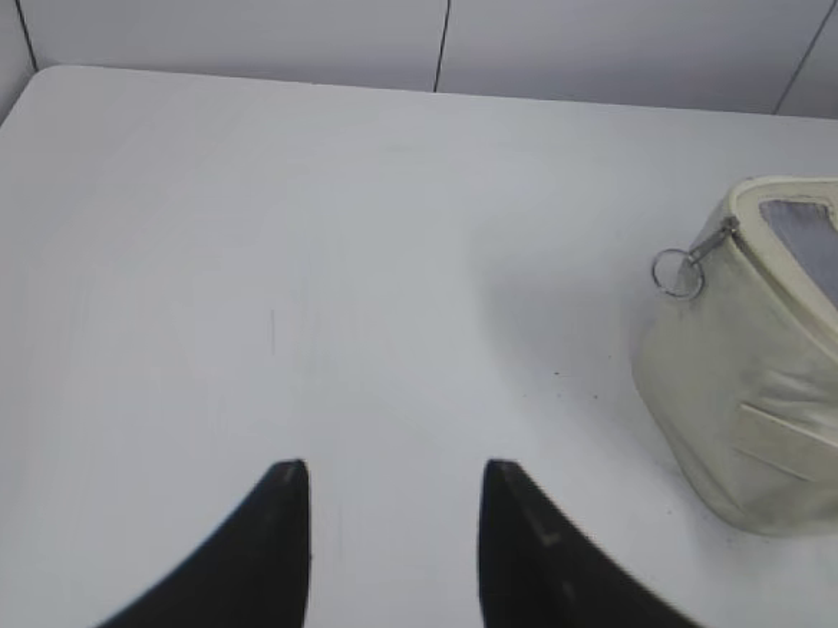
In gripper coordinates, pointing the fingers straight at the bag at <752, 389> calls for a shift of 17.9 cm to the right and 8.1 cm down.
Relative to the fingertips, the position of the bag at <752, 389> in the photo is higher.
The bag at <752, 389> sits 29.2 cm from the gripper's fingertips.
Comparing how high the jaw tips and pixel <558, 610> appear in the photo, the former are higher.
